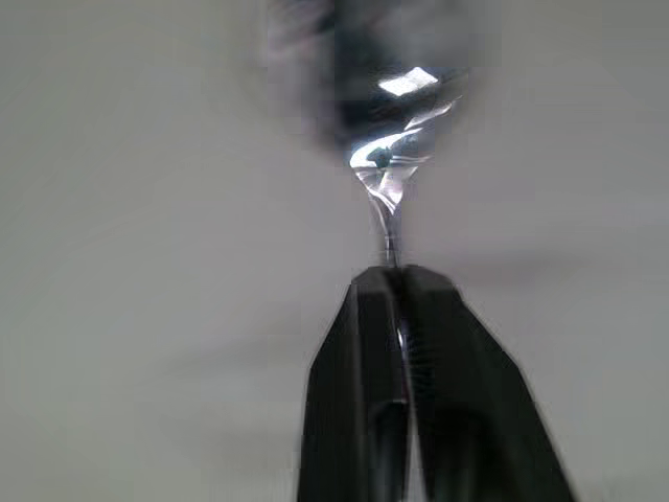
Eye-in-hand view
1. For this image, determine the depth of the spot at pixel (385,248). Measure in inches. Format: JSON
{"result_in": 4}
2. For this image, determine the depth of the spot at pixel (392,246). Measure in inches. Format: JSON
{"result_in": 4}
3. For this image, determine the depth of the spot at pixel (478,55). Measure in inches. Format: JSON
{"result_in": 4}
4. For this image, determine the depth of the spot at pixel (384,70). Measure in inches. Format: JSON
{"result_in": 4}
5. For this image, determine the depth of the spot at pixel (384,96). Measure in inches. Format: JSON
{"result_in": 4}
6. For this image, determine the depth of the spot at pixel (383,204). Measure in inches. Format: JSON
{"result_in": 4}
